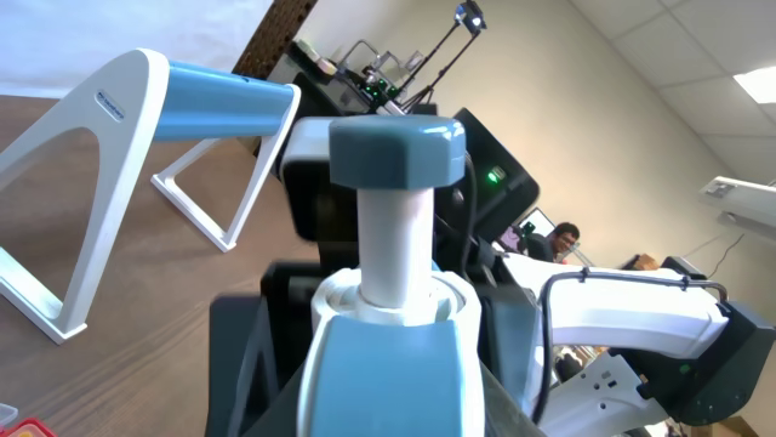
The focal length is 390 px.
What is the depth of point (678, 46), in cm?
395.2
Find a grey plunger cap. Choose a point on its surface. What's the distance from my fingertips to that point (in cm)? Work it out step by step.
Where the fingertips would meet: pixel (380, 365), depth: about 9.6 cm
Grey plunger cap: pixel (394, 152), depth: about 6.9 cm
Forward = object depth - fingertip depth = 6.9 - 9.6 = -2.7 cm
Right of the fingertips: about 0.2 cm
Down from the fingertips: about -4.8 cm
Distance = sqrt(forward^2 + right^2 + down^2) = sqrt((-2.7)^2 + 0.2^2 + (-4.8)^2) = 5.5 cm
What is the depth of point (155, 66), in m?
0.30
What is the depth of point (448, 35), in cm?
408.0
